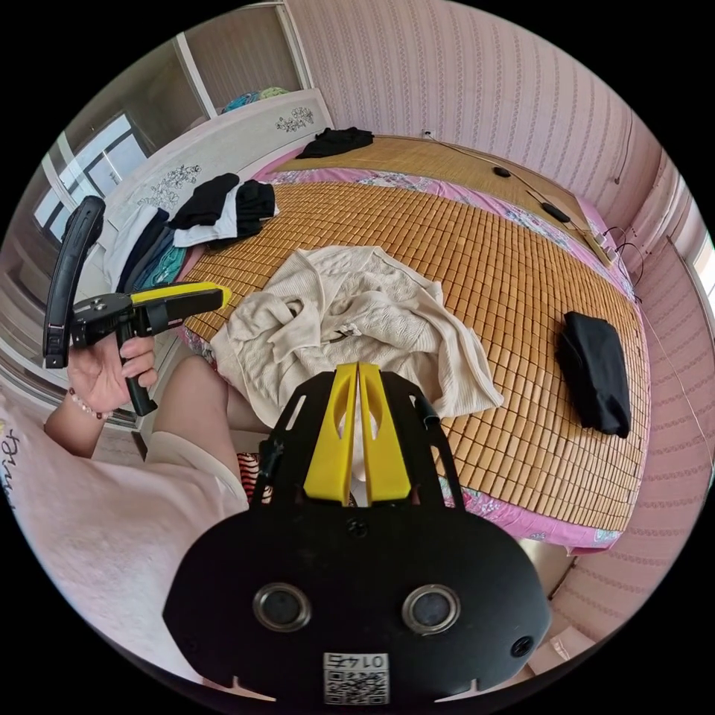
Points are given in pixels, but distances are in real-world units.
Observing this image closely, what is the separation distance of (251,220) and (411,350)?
0.698m

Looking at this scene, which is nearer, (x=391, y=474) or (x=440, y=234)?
(x=391, y=474)

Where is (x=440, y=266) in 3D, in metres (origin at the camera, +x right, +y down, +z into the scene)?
(0.203, -0.245, 0.463)

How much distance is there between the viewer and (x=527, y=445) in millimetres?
302

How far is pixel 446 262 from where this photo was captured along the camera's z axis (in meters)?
0.465

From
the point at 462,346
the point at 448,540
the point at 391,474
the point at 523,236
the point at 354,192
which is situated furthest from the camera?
the point at 354,192

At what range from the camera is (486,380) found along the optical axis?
12.79 inches

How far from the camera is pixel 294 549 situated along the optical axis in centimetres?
3.8

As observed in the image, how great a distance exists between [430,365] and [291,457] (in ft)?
1.034

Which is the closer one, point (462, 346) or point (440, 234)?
point (462, 346)

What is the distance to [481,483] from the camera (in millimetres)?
295

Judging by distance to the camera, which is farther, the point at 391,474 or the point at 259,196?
the point at 259,196

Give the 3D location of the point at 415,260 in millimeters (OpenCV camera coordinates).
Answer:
(145, -265, 479)

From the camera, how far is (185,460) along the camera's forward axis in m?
0.288

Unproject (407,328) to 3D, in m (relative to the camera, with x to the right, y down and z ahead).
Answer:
(0.080, -0.059, 0.331)

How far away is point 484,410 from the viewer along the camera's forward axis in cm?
32.7

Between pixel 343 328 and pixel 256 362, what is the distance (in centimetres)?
21.5

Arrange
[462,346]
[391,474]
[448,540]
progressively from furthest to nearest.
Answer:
1. [462,346]
2. [391,474]
3. [448,540]

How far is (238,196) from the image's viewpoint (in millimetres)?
496

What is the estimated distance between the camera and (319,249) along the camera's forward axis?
0.525 metres

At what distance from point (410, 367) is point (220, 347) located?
395mm

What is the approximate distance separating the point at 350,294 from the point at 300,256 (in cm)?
18.9

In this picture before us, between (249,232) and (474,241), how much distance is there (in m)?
0.733
